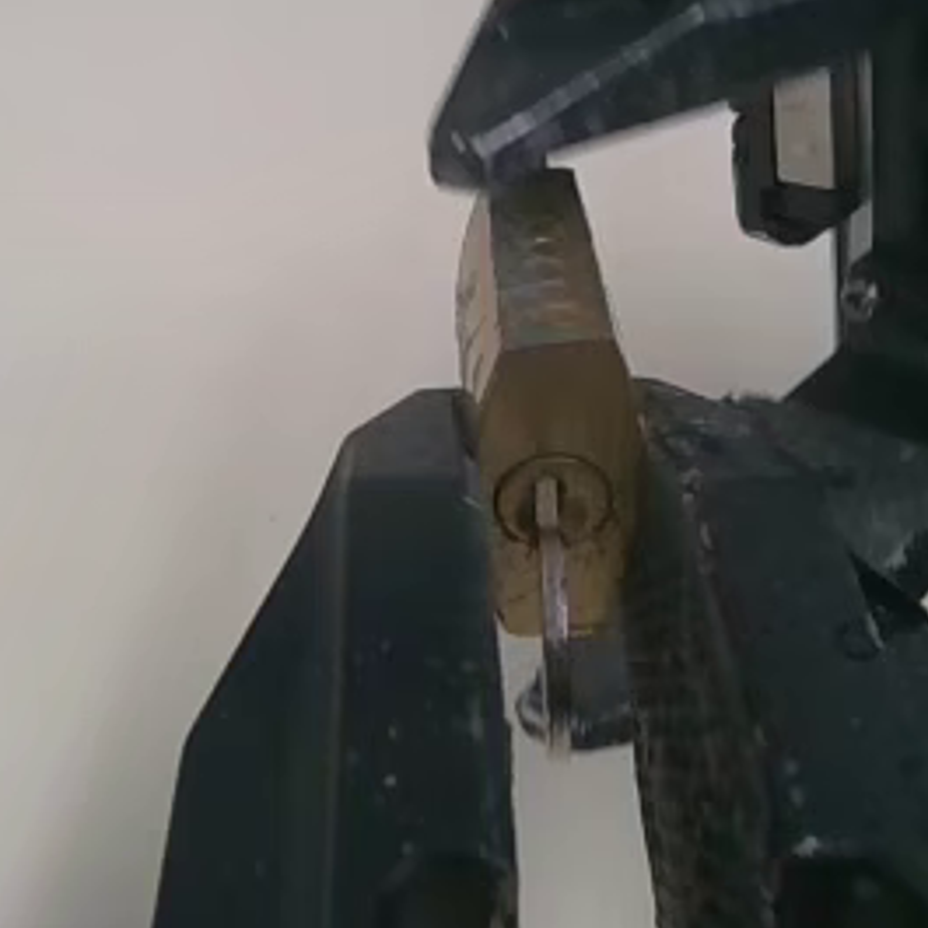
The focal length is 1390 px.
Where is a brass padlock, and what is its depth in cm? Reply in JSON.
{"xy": [537, 376], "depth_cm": 9.0}
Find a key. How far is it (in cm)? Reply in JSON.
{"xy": [555, 628], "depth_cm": 9.2}
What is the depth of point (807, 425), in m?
0.154
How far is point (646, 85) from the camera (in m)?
0.102
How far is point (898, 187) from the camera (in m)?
0.150
